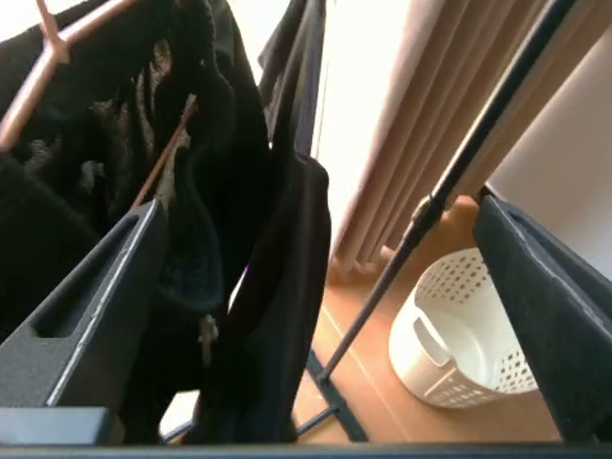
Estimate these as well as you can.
is the surface at (364, 180) closer than 8 feet to the camera yes
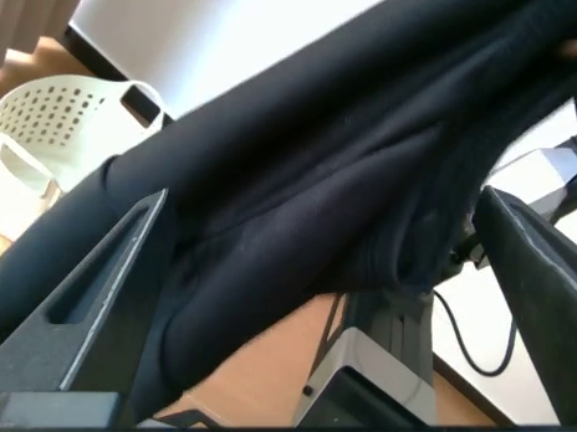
is the surface at (67, 80) closer than 7.7 feet to the camera yes
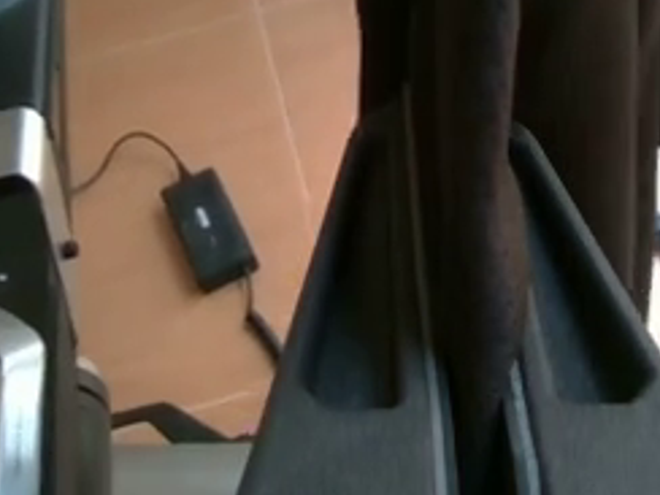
is the surface at (204, 106) closer than 2 feet to the camera no
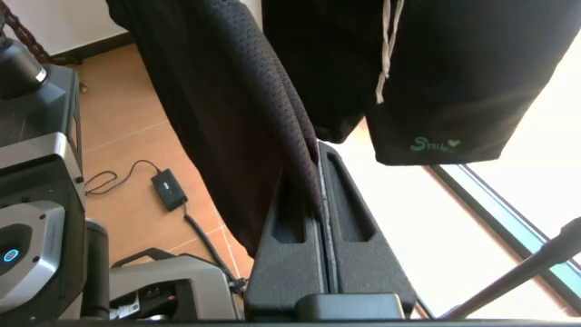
is the surface at (487, 141) closer than 1.3 feet to the camera no
